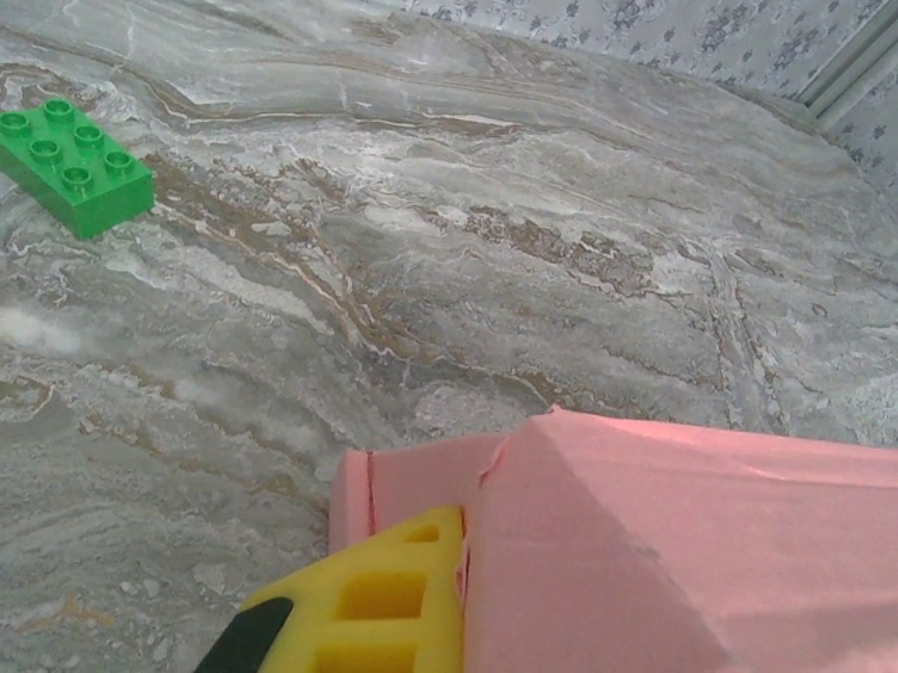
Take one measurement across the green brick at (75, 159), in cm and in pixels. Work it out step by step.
Real size ≈ 3.5 cm
Edge pixels: (40, 202), (101, 129)
Size in the image = √((101 − 40)² + (202 − 129)²) = 95 px
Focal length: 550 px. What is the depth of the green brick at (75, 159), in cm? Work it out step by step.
Depth = focal length × real size / size in the image = 550 × 3.5 / 95 = 20.3 cm
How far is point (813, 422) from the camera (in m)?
0.306
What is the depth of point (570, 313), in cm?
28.2
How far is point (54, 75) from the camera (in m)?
0.244
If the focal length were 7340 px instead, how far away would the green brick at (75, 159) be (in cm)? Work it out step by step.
Depth = focal length × real size / size in the image = 7340 × 3.5 / 95 = 270.4 cm
